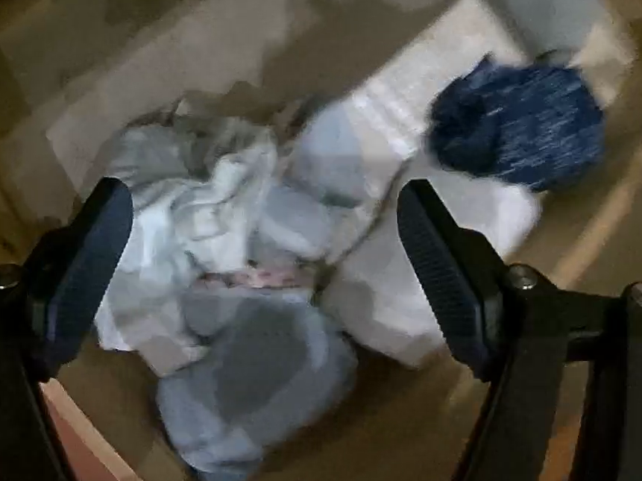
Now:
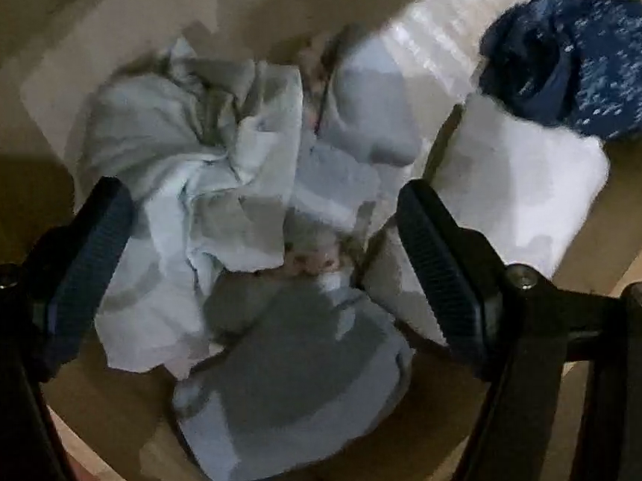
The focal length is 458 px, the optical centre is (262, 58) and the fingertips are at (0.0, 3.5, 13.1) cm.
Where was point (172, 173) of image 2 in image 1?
[165, 191]
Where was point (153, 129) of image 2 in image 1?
[153, 162]
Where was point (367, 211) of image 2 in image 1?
[323, 243]
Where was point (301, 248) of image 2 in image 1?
[265, 266]
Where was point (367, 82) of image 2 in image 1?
[327, 140]
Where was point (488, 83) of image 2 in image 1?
[433, 141]
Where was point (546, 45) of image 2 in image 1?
[475, 110]
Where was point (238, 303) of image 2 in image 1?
[211, 311]
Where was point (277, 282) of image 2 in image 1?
[244, 292]
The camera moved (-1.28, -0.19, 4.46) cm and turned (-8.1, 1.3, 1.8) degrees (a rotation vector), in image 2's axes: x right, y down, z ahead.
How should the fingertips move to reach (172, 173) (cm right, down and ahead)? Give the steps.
Same point in image 1: (165, 191)
Lens distortion: too large to triangulate
Depth: about 12.4 cm
Right of the camera = (x - centre x) * depth / focal length = (172 - 262) * 12.4 / 458 = -2.4 cm
Down from the camera = (y - centre y) * depth / focal length = (173 - 58) * 12.4 / 458 = 3.1 cm
From the fingertips = (right, down, depth) - fingertips = (-2.4, 3.1, 12.4) - (0.0, 3.5, 13.1) = (-2.4, -0.4, -0.7) cm
Between the fingers? maybe
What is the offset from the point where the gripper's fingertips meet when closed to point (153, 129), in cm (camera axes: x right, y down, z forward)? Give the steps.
Same point in image 1: (153, 162)
Lens distortion: too large to triangulate
Depth: about 13.8 cm
Right of the camera = (x - centre x) * depth / focal length = (153 - 262) * 13.8 / 458 = -3.3 cm
Down from the camera = (y - centre y) * depth / focal length = (129 - 58) * 13.8 / 458 = 2.1 cm
From the fingertips = (right, down, depth) - fingertips = (-3.3, 2.1, 13.8) - (0.0, 3.5, 13.1) = (-3.3, -1.4, 0.7) cm
Between the fingers? maybe
